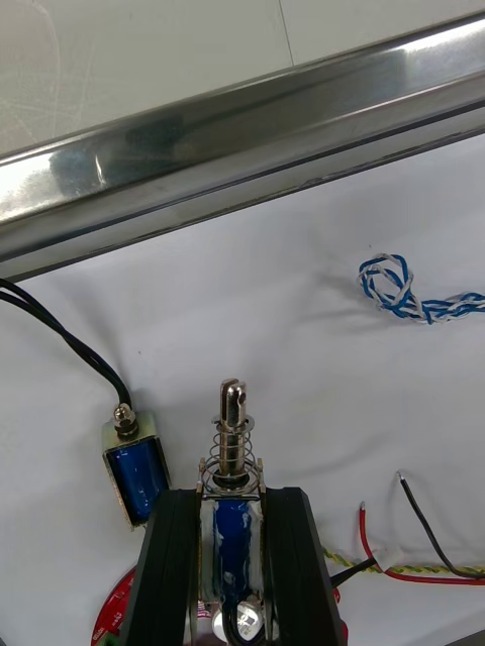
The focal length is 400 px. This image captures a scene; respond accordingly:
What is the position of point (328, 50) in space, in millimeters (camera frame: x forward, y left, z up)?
(104, -25, 70)

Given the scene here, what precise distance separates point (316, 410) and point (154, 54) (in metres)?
0.113

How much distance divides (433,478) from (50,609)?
0.477 ft

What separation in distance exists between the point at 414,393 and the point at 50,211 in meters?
0.125

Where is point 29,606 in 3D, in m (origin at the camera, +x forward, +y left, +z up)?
(0.133, 0.069, -0.099)

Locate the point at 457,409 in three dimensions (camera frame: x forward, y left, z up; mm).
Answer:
(142, -81, -35)

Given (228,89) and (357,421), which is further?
(357,421)

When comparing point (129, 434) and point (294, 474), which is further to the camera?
point (294, 474)

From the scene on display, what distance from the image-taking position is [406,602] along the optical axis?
167 mm

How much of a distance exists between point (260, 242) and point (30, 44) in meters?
0.073

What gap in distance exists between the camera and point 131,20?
0.310ft

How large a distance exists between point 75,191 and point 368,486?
0.137 metres

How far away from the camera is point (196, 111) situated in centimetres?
7.3

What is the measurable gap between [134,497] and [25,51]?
117 millimetres

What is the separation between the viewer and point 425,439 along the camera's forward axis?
144 mm

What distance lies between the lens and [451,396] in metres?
0.140

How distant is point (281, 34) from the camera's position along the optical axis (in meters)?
0.101

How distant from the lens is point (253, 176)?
0.093 metres

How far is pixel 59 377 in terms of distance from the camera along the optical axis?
4.43 inches

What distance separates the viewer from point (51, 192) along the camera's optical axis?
73 millimetres

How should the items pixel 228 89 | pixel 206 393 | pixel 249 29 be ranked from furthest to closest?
1. pixel 206 393
2. pixel 249 29
3. pixel 228 89

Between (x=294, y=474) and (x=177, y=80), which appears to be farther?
(x=294, y=474)

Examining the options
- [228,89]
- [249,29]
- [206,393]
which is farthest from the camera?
[206,393]
